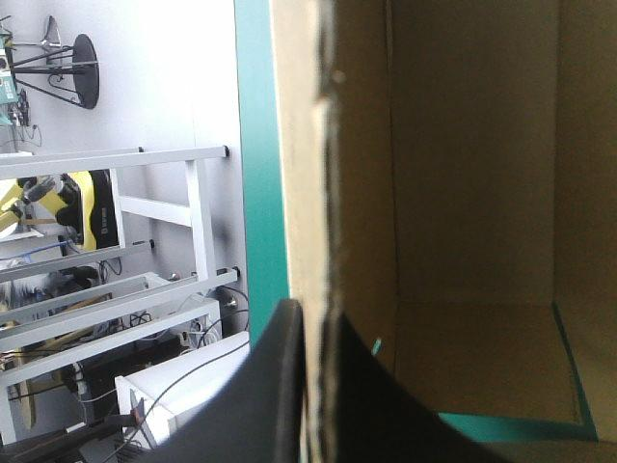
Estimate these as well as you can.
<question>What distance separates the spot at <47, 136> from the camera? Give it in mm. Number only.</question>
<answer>3777</answer>
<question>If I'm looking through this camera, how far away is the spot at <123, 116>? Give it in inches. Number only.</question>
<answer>108.3</answer>
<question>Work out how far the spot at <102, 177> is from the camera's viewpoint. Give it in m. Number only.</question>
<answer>3.021</answer>
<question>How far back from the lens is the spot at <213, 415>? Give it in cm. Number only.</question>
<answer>7.0</answer>
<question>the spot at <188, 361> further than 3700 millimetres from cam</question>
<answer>No</answer>
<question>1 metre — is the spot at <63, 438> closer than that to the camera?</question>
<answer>No</answer>
